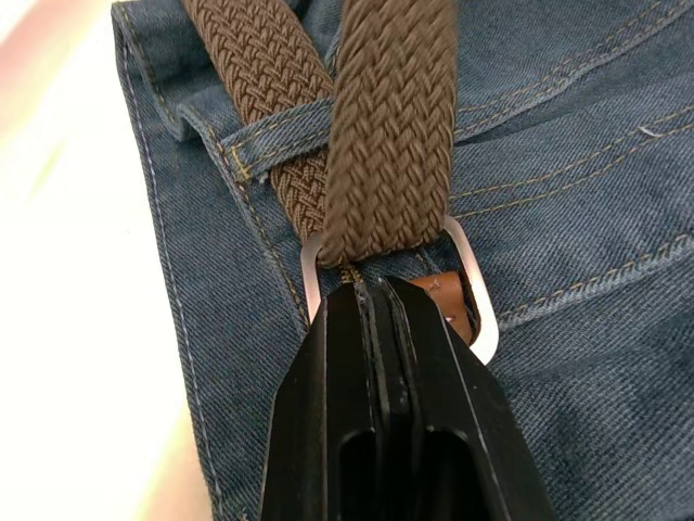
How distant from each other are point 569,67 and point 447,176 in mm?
68

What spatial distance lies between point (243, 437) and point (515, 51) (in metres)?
0.14

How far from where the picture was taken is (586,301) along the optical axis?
9.6cm

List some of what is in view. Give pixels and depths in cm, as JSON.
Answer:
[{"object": "buckle", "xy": [474, 294], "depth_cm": 9.6}]

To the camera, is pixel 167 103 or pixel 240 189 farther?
pixel 167 103

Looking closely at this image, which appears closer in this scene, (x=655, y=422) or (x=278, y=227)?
(x=655, y=422)

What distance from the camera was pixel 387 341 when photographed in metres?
0.07

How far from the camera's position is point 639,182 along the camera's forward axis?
10.6 cm

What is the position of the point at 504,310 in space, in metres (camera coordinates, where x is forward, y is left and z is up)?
(0.097, -0.036, -0.012)

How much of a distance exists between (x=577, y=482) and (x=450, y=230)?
0.191 feet

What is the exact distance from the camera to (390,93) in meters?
0.09

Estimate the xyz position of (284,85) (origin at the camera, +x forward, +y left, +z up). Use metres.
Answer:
(0.120, 0.018, 0.048)

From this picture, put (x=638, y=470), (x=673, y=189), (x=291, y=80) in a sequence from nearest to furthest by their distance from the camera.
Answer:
(x=638, y=470) → (x=673, y=189) → (x=291, y=80)

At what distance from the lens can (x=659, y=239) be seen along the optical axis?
9.6 cm

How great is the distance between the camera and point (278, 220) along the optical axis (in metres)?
0.12

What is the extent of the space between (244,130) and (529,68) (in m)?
0.09

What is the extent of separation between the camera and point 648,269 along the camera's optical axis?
3.72 inches

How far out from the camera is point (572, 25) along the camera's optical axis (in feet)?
0.45
